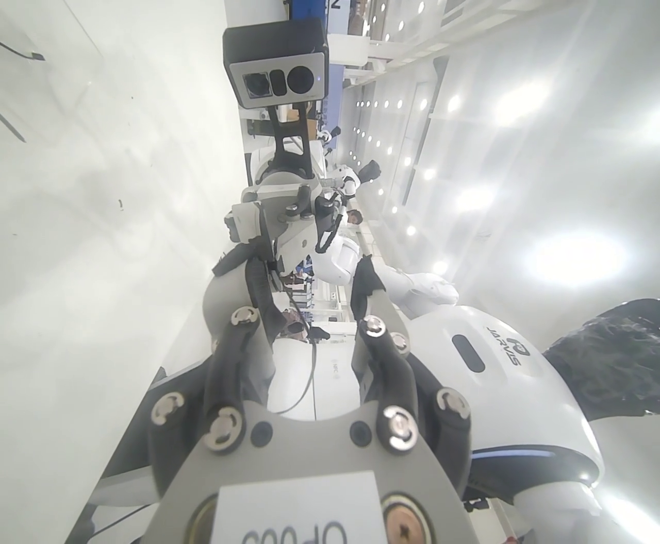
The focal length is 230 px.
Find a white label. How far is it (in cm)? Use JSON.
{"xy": [337, 509], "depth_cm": 4.7}
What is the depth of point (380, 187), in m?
6.512
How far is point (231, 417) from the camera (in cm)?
6.1
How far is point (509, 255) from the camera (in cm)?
388.4
